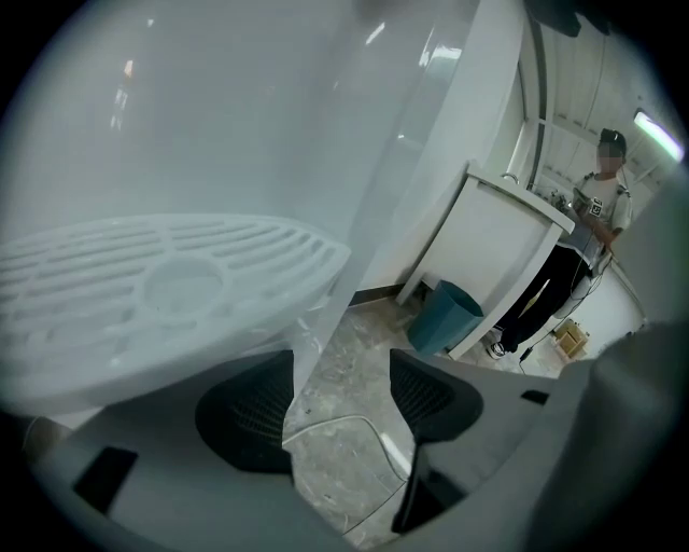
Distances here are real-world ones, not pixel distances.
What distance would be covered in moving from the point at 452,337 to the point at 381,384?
1.131 feet

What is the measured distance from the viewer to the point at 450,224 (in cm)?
67.6

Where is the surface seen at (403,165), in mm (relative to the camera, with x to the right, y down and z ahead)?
(169, -302, 390)

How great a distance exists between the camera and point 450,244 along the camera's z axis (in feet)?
2.259

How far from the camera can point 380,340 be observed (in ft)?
2.104

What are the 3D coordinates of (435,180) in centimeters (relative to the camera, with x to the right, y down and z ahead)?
(34.3, -34.4, 50.6)

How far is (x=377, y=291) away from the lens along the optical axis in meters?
0.813

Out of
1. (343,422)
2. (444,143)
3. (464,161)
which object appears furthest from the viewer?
(464,161)

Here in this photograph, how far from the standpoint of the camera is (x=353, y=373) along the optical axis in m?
0.480

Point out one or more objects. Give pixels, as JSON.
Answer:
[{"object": "person", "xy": [560, 279]}, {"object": "white partition", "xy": [506, 259]}]

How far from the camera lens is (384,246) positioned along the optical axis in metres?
0.596

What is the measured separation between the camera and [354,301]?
2.455ft

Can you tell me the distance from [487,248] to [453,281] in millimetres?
218

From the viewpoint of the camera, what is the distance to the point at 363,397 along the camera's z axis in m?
0.420

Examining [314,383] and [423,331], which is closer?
[314,383]

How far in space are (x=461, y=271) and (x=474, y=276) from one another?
0.065 metres

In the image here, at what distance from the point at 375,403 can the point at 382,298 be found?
1.838 feet

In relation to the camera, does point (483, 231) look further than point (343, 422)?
Yes
